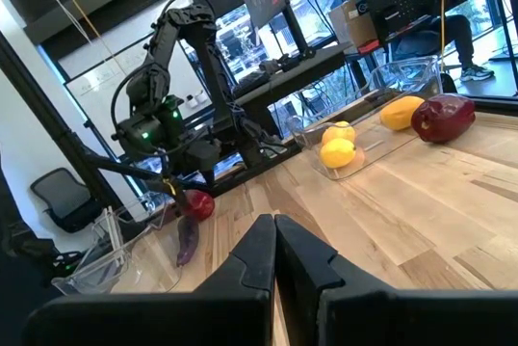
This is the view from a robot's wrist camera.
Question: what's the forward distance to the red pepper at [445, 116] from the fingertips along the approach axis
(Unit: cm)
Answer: 35.2 cm from the fingertips.

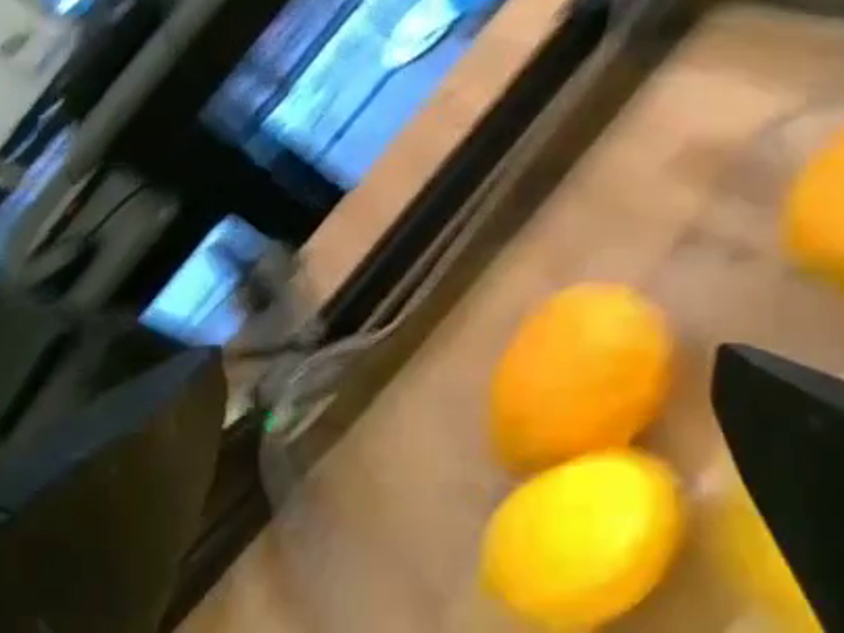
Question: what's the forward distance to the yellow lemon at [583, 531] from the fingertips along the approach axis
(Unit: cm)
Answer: 6.1 cm from the fingertips.

